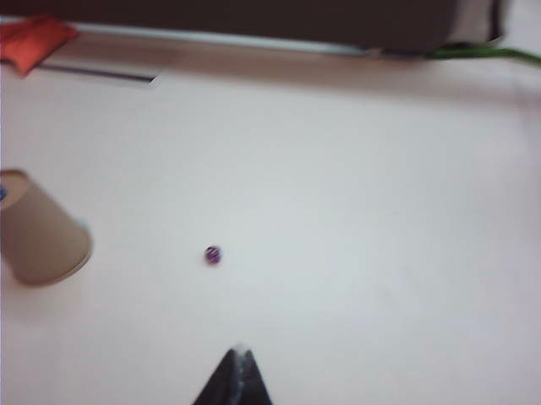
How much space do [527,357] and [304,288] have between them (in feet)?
0.58

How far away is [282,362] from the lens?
0.983ft

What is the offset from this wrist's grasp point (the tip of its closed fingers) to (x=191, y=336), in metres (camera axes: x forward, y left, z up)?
(0.222, 0.060, -0.074)

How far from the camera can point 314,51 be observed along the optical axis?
2.044 feet

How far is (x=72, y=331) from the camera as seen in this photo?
1.068 feet

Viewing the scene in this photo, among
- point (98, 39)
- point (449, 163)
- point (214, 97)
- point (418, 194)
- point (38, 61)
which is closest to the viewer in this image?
point (418, 194)

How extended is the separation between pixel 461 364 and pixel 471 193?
0.18 metres

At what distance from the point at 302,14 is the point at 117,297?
18.16 inches

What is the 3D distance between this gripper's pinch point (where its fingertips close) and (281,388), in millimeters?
217

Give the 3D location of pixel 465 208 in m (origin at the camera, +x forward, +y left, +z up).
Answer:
(0.392, -0.193, -0.008)

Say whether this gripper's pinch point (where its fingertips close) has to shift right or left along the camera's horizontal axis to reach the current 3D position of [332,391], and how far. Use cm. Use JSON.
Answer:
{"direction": "right", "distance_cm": 5.1}

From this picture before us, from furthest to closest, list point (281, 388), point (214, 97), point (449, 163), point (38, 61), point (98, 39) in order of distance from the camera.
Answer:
point (98, 39), point (38, 61), point (214, 97), point (449, 163), point (281, 388)

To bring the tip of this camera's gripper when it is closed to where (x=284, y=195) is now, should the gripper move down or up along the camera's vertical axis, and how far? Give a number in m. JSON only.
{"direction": "up", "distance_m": 0.044}

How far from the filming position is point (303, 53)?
621mm

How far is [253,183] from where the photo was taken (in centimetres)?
43.2

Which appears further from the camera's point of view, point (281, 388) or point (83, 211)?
point (83, 211)

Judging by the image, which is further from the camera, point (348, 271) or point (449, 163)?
point (449, 163)

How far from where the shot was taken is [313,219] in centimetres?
39.2

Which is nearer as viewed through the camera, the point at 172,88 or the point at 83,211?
the point at 83,211

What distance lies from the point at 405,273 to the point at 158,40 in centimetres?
57.9

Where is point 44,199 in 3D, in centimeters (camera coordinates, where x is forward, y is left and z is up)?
(32.2, 19.3, 0.1)

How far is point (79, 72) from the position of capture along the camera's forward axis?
2.017 feet

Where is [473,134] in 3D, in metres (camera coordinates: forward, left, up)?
(0.467, -0.240, 0.081)

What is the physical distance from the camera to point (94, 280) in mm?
358

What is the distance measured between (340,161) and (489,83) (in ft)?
0.88

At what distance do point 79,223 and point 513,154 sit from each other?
1.548 feet

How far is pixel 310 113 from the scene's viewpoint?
513mm
